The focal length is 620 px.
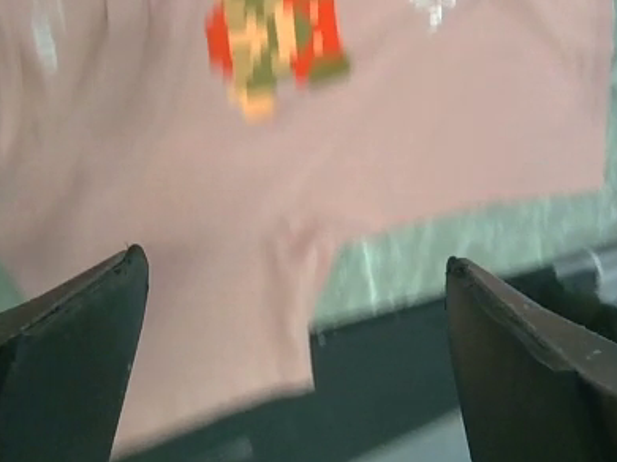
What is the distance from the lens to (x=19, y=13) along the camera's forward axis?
283 millimetres

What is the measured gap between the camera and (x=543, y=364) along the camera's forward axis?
8.5 cm

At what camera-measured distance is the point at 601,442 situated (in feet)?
0.223

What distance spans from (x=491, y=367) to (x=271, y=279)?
0.304 metres

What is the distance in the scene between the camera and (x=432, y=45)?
0.462 m

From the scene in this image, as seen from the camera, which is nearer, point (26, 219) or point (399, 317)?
point (26, 219)

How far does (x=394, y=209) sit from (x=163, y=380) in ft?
0.688

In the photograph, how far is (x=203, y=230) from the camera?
37.1 centimetres

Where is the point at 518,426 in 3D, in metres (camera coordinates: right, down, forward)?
(0.032, 0.030, 0.096)

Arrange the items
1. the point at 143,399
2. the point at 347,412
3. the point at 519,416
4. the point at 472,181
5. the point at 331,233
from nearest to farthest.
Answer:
the point at 519,416 → the point at 143,399 → the point at 331,233 → the point at 347,412 → the point at 472,181

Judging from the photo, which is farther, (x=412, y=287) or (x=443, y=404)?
(x=443, y=404)

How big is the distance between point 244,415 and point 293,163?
16.9 centimetres

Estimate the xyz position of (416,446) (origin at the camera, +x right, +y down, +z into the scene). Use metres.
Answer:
(0.094, 0.187, 0.546)

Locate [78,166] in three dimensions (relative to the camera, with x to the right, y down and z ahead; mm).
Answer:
(-117, -33, 316)

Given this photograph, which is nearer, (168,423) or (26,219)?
(26,219)

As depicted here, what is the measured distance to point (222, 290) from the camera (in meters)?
0.387

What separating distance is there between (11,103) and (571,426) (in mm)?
289

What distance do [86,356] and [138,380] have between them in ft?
0.861

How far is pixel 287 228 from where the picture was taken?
408 mm

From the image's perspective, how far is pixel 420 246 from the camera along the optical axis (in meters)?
0.501

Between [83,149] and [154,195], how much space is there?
0.048 metres

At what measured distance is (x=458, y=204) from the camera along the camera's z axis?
52.0cm

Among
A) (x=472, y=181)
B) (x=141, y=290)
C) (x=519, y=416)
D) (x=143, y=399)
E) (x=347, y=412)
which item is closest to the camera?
(x=519, y=416)
